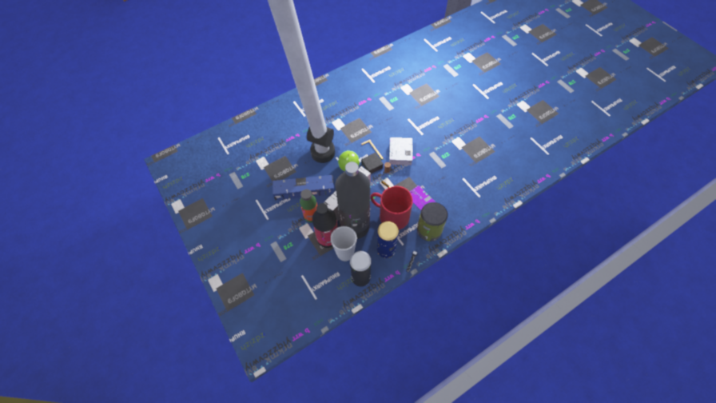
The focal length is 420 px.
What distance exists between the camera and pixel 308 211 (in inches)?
46.75

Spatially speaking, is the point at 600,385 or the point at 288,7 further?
the point at 600,385

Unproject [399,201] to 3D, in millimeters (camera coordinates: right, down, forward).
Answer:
(124, 1, 1258)

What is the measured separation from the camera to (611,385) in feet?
6.054

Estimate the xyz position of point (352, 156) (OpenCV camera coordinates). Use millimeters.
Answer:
(-16, -140, 1293)

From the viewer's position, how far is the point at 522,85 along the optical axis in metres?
1.508

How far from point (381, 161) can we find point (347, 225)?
28.0cm

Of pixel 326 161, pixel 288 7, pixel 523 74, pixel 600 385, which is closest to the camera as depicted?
pixel 288 7

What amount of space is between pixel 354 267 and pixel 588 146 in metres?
0.903

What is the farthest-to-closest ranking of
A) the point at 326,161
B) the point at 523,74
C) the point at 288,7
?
1. the point at 523,74
2. the point at 326,161
3. the point at 288,7

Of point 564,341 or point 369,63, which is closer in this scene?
point 369,63

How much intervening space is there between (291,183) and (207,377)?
3.798 feet

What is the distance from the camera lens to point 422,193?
4.243ft

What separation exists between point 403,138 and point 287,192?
1.371ft

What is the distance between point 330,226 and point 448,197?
1.328 ft

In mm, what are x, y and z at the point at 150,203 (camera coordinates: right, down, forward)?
(-1167, 11, 2344)

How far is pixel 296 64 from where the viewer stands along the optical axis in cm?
95.7

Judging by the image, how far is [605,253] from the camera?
2.151 meters

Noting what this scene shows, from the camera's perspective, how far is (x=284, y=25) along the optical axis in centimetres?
84.9

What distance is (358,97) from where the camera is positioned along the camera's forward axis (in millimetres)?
1493

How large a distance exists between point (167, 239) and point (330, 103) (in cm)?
131.2

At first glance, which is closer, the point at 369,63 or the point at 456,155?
the point at 456,155

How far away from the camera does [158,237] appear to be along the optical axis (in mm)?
2238
